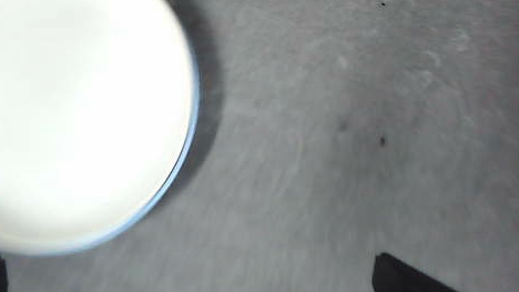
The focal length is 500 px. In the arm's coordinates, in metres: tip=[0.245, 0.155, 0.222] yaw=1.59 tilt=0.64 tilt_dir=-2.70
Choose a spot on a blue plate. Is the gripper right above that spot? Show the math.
Blue plate: pixel (180, 157)
Going straight down, the gripper lands at: (280, 261)
Gap right in the image ≈ -0.056 m
Gap up in the image ≈ 0.061 m
Image right, in the arm's axes = (cos(yaw), sin(yaw)) = (cos(1.59), sin(1.59)) = (-0.019, 1.000)
Image up, in the arm's axes = (-sin(yaw), cos(yaw)) = (-1.000, -0.019)
Move = gap right × image right + gap up × image up = -0.056 × (-0.019, 1.000) + 0.061 × (-1.000, -0.019) = (-0.060, -0.057) m
New position = tip + move = (0.245, 0.155) + (-0.060, -0.057) = (0.185, 0.098) m
Distance to move = √((-0.060)² + (-0.057)²) = 0.083 m
Lined up (within 0.02 m)? 0.083 ≥ 0.02, so no
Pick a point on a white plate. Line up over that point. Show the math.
White plate: pixel (42, 98)
Going straight down, the gripper lands at: (280, 261)
Gap right in the image ≈ -0.159 m
Gap up in the image ≈ 0.108 m
Image right, in the arm's axes = (cos(yaw), sin(yaw)) = (cos(1.59), sin(1.59)) = (-0.019, 1.000)
Image up, in the arm's axes = (-sin(yaw), cos(yaw)) = (-1.000, -0.019)
Move = gap right × image right + gap up × image up = -0.159 × (-0.019, 1.000) + 0.108 × (-1.000, -0.019) = (-0.105, -0.161) m
New position = tip + move = (0.245, 0.155) + (-0.105, -0.161) = (0.140, -0.006) m
Distance to move = √((-0.105)² + (-0.161)²) = 0.192 m
Lined up to begin with (within 0.02 m)? 0.192 ≥ 0.02, so no
